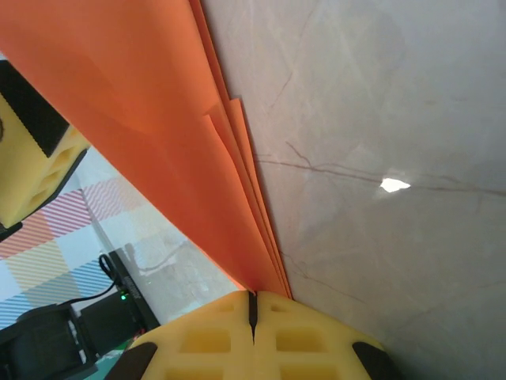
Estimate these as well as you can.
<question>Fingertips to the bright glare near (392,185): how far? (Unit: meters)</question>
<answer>0.061 m.</answer>
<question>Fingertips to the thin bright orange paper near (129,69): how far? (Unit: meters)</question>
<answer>0.074 m.</answer>
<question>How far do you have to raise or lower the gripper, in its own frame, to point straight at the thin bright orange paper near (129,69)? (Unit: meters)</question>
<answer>Up by 0.066 m.</answer>
